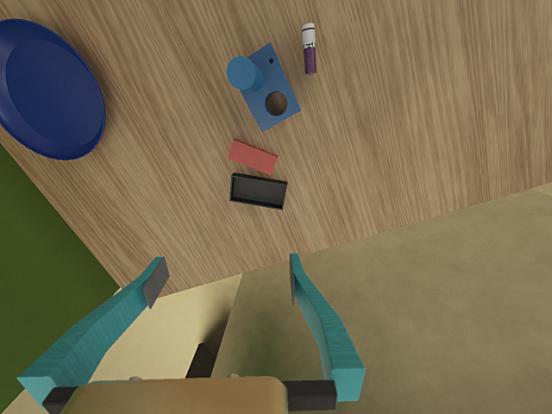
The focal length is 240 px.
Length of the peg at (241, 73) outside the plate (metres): 0.063 metres
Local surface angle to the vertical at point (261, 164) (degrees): 90°
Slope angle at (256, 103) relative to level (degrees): 0°
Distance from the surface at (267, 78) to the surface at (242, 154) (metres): 0.104 metres
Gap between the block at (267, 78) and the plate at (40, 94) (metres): 0.174 metres
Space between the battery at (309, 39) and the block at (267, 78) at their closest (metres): 0.022 metres
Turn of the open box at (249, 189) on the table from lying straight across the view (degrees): 9°
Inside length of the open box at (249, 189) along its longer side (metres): 0.079 metres
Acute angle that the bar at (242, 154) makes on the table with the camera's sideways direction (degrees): 21°
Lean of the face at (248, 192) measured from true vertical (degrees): 90°
